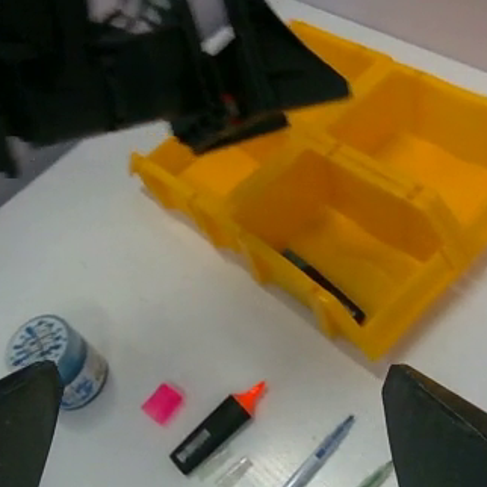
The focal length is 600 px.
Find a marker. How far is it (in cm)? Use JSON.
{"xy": [236, 410], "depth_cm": 49.2}
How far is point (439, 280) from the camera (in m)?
0.48
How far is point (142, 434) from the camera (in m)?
0.52
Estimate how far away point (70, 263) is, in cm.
65.6
